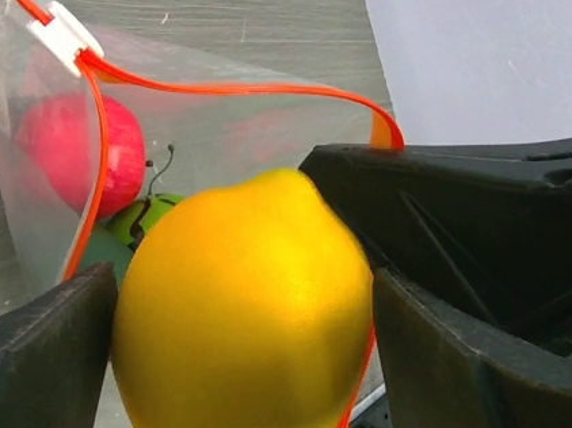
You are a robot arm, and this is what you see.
Measured from the camera, the surface at (454, 282) is 0.156 metres away.
Seen from the camera, the surface at (423, 61) lies at a depth of 0.718 metres.
Along the camera's viewing axis, the surface at (388, 58) is 0.721 metres out.
The surface at (57, 320) sits 0.101 metres from the camera.
Between the surface at (456, 31) and the surface at (110, 294), the more distant from the lens is the surface at (456, 31).
Along the camera's viewing axis, the surface at (71, 402) is 0.109 metres out.
